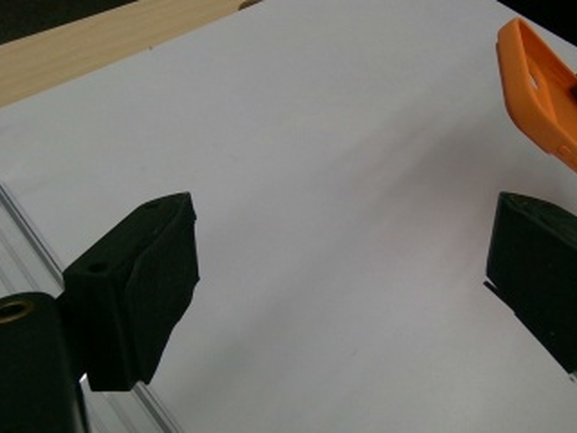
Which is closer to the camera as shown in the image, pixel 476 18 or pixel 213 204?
pixel 213 204

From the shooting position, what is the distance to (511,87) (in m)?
0.177

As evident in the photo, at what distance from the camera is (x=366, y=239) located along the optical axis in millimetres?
270

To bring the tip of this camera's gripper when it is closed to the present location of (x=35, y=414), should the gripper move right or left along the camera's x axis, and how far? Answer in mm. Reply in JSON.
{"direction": "left", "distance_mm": 49}

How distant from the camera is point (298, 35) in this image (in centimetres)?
38.5

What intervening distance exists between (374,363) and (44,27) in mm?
1519

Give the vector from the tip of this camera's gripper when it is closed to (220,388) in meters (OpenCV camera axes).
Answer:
(-0.054, 0.090, 0.102)

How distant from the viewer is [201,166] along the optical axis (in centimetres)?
28.9

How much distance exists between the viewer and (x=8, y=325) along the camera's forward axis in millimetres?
65

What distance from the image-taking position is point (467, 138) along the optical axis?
13.18 inches

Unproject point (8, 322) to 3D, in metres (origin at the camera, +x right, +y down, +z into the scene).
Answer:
(-0.045, 0.017, 0.066)

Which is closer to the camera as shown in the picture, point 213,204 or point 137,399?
point 137,399

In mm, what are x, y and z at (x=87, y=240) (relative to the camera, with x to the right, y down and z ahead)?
(-123, 15, 251)

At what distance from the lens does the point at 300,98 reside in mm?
339

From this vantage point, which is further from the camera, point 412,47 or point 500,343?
point 412,47

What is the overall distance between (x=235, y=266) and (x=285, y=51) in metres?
0.224

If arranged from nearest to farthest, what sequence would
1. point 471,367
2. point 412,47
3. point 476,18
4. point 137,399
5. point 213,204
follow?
1. point 137,399
2. point 471,367
3. point 213,204
4. point 412,47
5. point 476,18

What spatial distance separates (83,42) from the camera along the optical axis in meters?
0.376

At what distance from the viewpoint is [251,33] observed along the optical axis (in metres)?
0.379

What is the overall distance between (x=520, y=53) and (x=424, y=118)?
0.516ft

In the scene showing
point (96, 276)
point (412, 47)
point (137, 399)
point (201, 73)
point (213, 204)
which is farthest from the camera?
point (412, 47)

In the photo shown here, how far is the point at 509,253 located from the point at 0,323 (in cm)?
10.0

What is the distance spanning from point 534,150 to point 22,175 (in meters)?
0.404

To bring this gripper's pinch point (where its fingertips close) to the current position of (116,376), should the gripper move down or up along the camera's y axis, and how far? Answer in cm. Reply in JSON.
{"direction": "down", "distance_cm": 2.7}

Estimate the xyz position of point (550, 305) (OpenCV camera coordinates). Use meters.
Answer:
(0.054, 0.018, 0.076)

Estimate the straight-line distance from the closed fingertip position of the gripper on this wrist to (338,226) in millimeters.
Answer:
163

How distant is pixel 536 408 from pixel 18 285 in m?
0.307
